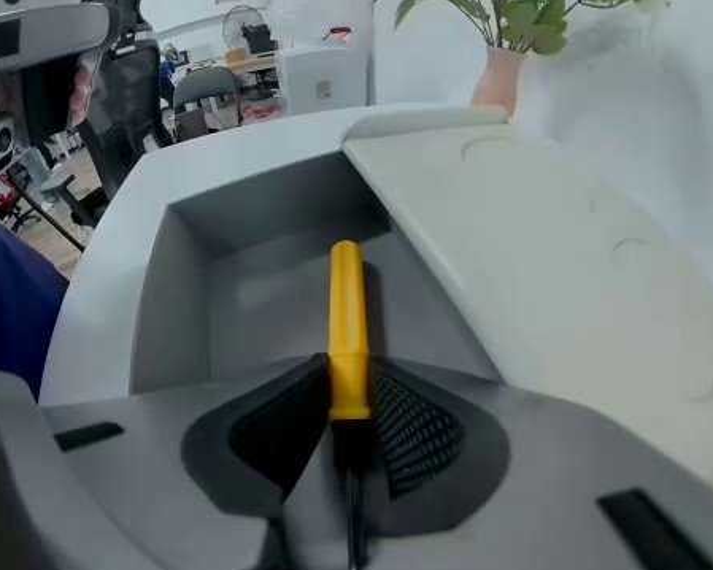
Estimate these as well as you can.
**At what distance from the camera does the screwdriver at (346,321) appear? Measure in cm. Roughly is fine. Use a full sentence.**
In camera coordinates, the screwdriver at (346,321) has a depth of 12 centimetres.

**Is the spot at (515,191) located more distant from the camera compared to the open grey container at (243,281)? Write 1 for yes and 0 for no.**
0

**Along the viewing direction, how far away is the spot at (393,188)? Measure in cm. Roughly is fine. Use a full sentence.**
The camera is separated from the spot at (393,188) by 10 centimetres.

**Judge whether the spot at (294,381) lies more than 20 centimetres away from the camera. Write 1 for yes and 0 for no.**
0

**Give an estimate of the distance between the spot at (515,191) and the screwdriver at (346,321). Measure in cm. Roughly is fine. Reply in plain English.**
Straight-line distance, the spot at (515,191) to the screwdriver at (346,321): 11 centimetres.

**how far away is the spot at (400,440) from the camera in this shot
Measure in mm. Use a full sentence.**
In camera coordinates, the spot at (400,440) has a depth of 91 millimetres.

